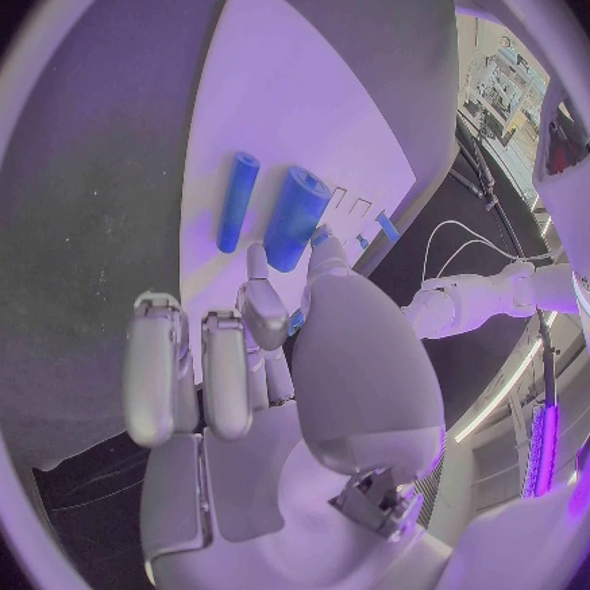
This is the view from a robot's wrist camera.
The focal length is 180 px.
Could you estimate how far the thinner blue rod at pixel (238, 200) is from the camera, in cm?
8.9 cm
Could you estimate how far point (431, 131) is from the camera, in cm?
19.6 cm
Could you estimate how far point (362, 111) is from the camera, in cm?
10.7 cm
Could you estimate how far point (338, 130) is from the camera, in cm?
10.9 cm
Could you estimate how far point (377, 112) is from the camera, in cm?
11.6 cm
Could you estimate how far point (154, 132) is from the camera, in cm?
5.3 cm
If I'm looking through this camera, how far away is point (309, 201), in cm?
10.5 cm
